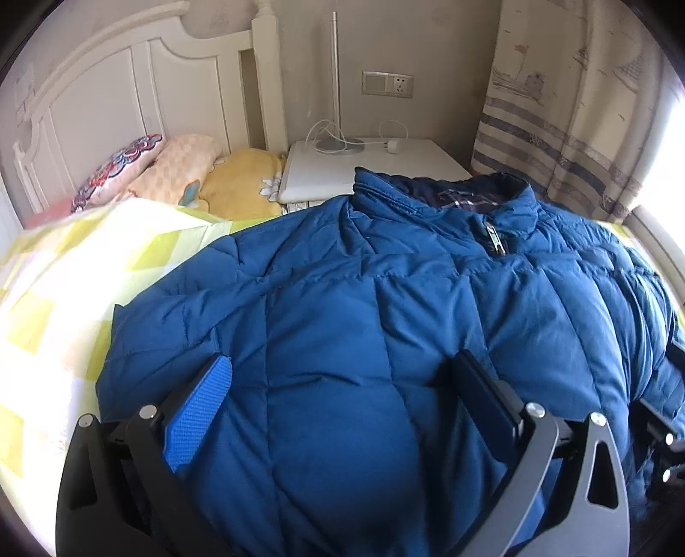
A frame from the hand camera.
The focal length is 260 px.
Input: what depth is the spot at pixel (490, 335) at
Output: approx. 0.108 m
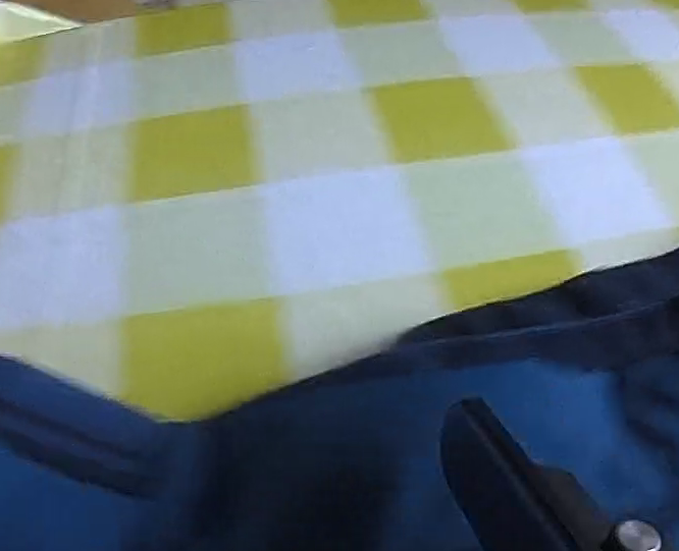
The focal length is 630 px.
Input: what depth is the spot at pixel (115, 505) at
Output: approx. 0.140 m
